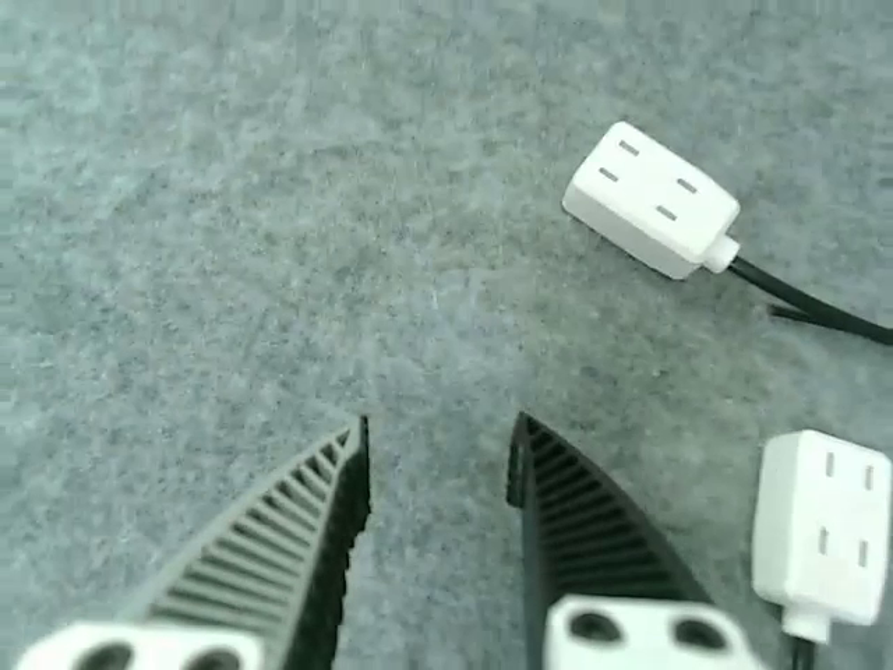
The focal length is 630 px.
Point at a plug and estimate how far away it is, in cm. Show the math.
Location: (634, 191)
Edges: (585, 159), (733, 257)
Span in the image = √((733 - 585)² + (257 - 159)²) = 178 px
True span ≈ 5.6 cm
Distance = focal length · true span / span in the image = 630 · 5.6 / 178 = 19.8 cm
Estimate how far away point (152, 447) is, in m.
0.182
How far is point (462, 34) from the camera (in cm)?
23.4
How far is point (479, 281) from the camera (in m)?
0.205
